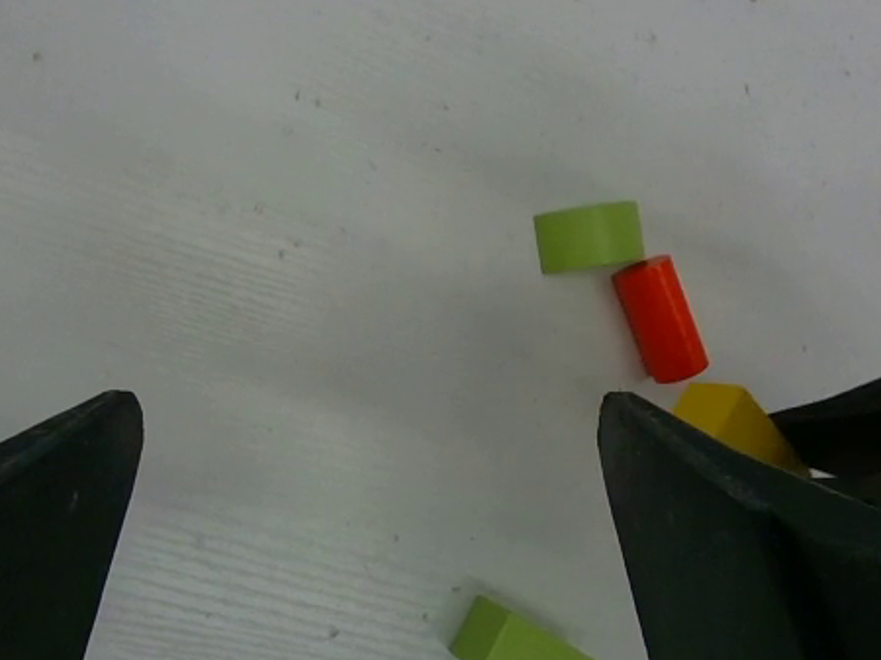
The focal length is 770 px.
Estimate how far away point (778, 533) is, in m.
0.081
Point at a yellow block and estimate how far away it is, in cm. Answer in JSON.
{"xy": [725, 412], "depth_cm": 26.5}
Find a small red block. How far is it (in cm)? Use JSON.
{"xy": [650, 292], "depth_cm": 32.2}
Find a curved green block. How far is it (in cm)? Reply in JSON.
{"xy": [590, 235], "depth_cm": 31.2}
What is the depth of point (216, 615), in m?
0.259
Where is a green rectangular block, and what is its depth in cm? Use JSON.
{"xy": [506, 647], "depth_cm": 27.8}
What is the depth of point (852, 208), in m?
0.391
